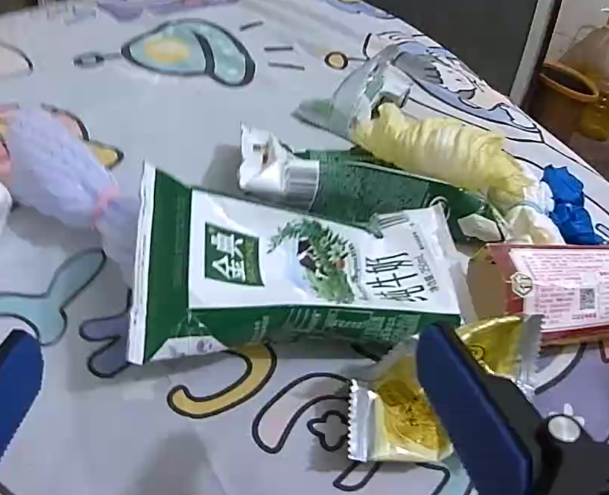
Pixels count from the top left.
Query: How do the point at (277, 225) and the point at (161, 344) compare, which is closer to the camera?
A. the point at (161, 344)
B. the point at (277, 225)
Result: A.
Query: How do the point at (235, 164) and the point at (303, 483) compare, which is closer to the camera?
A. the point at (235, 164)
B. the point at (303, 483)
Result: B.
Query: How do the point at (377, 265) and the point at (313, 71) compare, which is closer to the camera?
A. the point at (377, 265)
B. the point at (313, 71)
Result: A.
